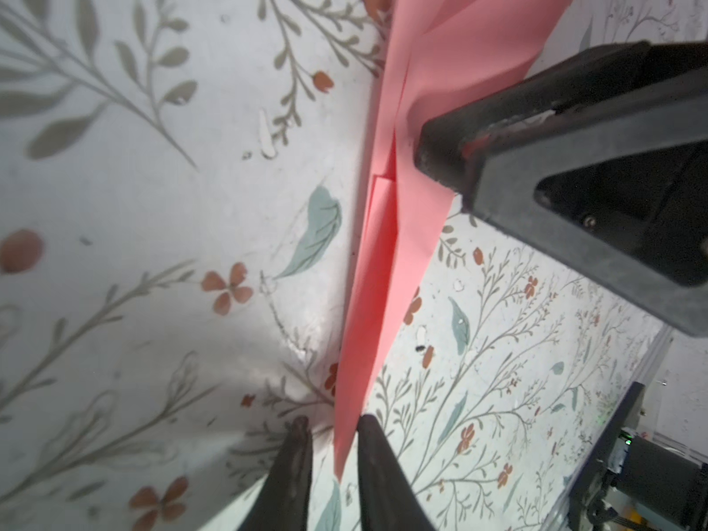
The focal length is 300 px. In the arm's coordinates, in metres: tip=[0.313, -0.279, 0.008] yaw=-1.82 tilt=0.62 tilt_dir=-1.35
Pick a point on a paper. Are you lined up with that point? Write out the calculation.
Paper: pixel (464, 47)
Going straight down, the gripper lands at: (321, 417)
Gap right in the image ~ 0.056 m
Gap up in the image ~ 0.117 m
Image right, in the arm's axes = (cos(yaw), sin(yaw)) = (cos(-1.82), sin(-1.82)) = (-0.247, -0.969)
Image up, in the arm's axes = (-sin(yaw), cos(yaw)) = (0.969, -0.247)
Move = gap right * image right + gap up * image up = 0.056 * (-0.247, -0.969) + 0.117 * (0.969, -0.247) = (0.100, -0.083) m
New position = tip + move = (0.313, -0.279) + (0.100, -0.083) = (0.413, -0.362) m
Distance to move = sqrt(0.100**2 + (-0.083)**2) = 0.130 m
Lined up (within 0.02 m)? 0.130 >= 0.02, so no
